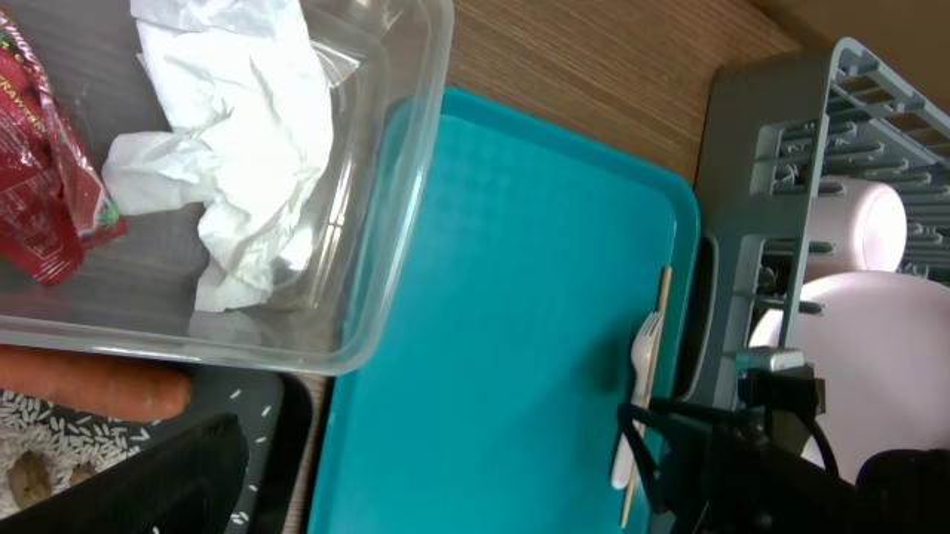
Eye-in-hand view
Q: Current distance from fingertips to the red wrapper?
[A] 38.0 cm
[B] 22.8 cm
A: B
